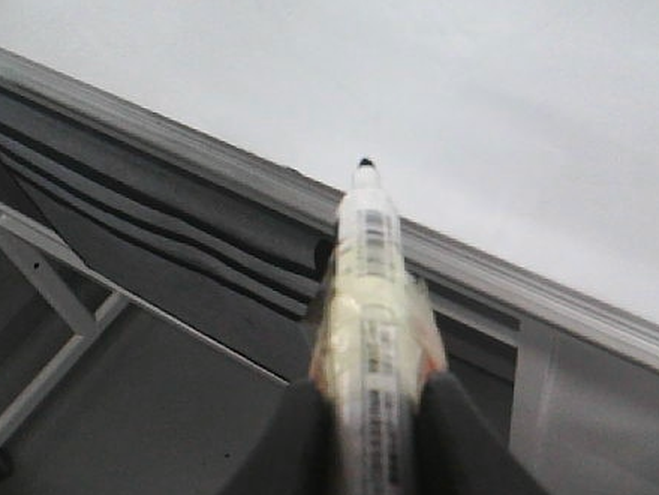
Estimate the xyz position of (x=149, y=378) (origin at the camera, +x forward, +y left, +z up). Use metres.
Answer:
(1.288, 0.308, -0.224)

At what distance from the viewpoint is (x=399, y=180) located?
0.342m

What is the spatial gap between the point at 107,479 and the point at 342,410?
3.942 feet

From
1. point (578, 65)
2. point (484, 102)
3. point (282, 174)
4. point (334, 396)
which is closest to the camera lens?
point (334, 396)

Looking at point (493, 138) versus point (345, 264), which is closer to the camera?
point (345, 264)

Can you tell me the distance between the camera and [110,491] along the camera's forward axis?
119.2 centimetres

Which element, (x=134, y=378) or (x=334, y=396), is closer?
(x=334, y=396)

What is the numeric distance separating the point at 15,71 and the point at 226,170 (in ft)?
0.551

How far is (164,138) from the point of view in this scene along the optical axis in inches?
16.27

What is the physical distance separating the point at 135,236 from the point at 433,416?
58.2 cm

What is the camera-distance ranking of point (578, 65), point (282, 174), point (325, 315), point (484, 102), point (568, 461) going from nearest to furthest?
point (325, 315), point (578, 65), point (484, 102), point (282, 174), point (568, 461)

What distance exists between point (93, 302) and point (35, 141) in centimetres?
66.9

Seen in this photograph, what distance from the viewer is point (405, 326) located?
0.128m

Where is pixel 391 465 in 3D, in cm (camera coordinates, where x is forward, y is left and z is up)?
(9.9, -0.8, -2.9)

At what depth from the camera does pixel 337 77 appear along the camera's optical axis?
1.121 ft

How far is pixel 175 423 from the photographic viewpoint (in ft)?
4.051

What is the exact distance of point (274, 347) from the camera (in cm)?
67.9

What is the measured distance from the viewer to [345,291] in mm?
134

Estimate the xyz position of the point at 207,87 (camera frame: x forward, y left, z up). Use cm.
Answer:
(38.8, 6.4, 8.4)

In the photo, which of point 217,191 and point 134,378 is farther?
point 134,378

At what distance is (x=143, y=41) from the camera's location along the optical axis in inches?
15.83

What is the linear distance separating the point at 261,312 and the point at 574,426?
10.67 inches

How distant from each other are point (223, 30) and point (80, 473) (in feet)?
3.378
